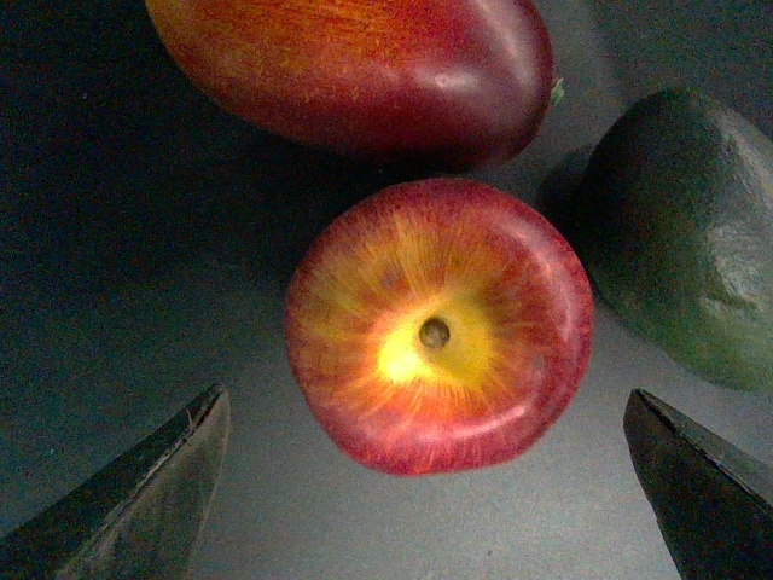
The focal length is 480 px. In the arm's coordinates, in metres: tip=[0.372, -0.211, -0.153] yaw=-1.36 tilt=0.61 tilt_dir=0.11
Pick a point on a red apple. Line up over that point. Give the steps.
Red apple: pixel (437, 324)
Where the gripper would land: (424, 403)
Error right in the image ≈ 0.002 m
Error up in the image ≈ 0.016 m
Image right, in the arm's axes = (cos(yaw), sin(yaw)) = (cos(-1.36), sin(-1.36)) = (0.209, -0.978)
Image up, in the arm's axes = (-sin(yaw), cos(yaw)) = (0.978, 0.209)
Move = error right · image right + error up · image up = 0.002 · (0.209, -0.978) + 0.016 · (0.978, 0.209) = (0.016, 0.001) m
Goal = tip + move = (0.372, -0.211) + (0.016, 0.001) = (0.388, -0.210) m
Length of the move = √(0.016² + 0.001²) = 0.016 m
Lined up before moving (within 0.02 m)? 0.016 < 0.02, so yes
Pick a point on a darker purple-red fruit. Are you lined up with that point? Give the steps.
Darker purple-red fruit: pixel (364, 67)
Where the gripper would land: (424, 403)
Error right in the image ≈ -0.015 m
Error up in the image ≈ 0.070 m
Image right, in the arm's axes = (cos(yaw), sin(yaw)) = (cos(-1.36), sin(-1.36)) = (0.209, -0.978)
Image up, in the arm's axes = (-sin(yaw), cos(yaw)) = (0.978, 0.209)
Move = error right · image right + error up · image up = -0.015 · (0.209, -0.978) + 0.070 · (0.978, 0.209) = (0.065, 0.029) m
Goal = tip + move = (0.372, -0.211) + (0.065, 0.029) = (0.437, -0.182) m
Length of the move = √(0.065² + 0.029²) = 0.071 m
Lined up (within 0.02 m)? 0.071 ≥ 0.02, so no
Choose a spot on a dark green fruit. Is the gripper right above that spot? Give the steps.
Dark green fruit: pixel (689, 231)
Where the gripper would land: (424, 403)
Error right in the image ≈ 0.066 m
Error up in the image ≈ 0.040 m
Image right, in the arm's axes = (cos(yaw), sin(yaw)) = (cos(-1.36), sin(-1.36)) = (0.209, -0.978)
Image up, in the arm's axes = (-sin(yaw), cos(yaw)) = (0.978, 0.209)
Move = error right · image right + error up · image up = 0.066 · (0.209, -0.978) + 0.040 · (0.978, 0.209) = (0.053, -0.056) m
Goal = tip + move = (0.372, -0.211) + (0.053, -0.056) = (0.425, -0.267) m
Length of the move = √(0.053² + (-0.056)²) = 0.077 m
Lined up (within 0.02 m)? 0.077 ≥ 0.02, so no
